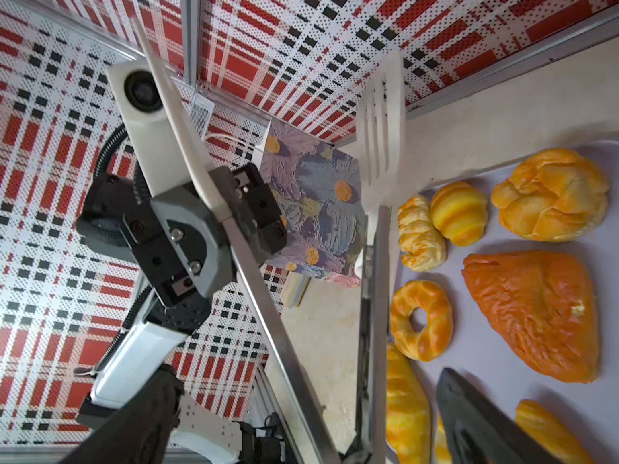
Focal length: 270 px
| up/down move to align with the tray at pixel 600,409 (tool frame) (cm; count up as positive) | -13.2 |
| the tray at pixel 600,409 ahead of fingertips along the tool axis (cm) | 7.3 |
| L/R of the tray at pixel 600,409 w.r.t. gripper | right |
